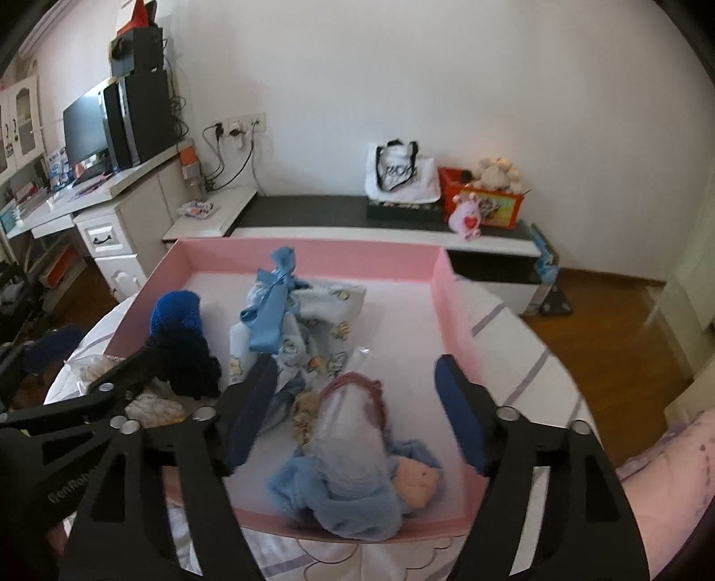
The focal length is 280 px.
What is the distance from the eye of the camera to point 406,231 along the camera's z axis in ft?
3.317

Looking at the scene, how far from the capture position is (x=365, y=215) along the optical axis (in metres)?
1.097

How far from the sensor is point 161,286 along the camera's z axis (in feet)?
0.772

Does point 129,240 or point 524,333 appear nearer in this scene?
point 524,333

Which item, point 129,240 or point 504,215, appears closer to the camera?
point 129,240

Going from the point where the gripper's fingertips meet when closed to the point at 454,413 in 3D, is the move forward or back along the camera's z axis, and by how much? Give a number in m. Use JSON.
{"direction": "back", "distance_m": 0.044}

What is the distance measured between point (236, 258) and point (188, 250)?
0.204ft

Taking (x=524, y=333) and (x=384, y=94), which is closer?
(x=524, y=333)

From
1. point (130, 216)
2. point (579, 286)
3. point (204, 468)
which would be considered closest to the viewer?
point (204, 468)

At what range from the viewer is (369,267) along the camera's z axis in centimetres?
28.4

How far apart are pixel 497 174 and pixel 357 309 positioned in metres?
1.096

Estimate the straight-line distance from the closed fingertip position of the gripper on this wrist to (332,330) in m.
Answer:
0.048

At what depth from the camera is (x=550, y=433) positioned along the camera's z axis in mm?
59

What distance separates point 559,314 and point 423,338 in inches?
59.23

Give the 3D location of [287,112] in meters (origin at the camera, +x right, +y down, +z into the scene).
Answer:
(-0.287, -0.749, 0.976)

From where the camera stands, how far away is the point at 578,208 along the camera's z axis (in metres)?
1.174

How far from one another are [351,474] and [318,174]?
124.7 cm

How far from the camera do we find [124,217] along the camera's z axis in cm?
70.1

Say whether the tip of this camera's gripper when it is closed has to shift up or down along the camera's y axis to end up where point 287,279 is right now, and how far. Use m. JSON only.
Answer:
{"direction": "up", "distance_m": 0.043}

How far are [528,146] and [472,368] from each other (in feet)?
4.392

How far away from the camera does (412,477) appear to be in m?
0.116

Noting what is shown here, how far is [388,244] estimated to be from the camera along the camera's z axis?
26.8cm

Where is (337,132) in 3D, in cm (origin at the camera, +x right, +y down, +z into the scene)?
(-7.5, -66.9, 103.9)

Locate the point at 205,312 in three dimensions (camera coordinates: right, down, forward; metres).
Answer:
(-0.149, 0.023, 0.248)

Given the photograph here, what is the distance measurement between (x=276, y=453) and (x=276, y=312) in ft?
0.325

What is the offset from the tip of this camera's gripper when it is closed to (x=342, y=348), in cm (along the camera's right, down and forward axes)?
(-1.0, 0.3, 5.1)

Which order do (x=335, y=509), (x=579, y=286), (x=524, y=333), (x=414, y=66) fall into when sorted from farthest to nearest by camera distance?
1. (x=579, y=286)
2. (x=414, y=66)
3. (x=524, y=333)
4. (x=335, y=509)
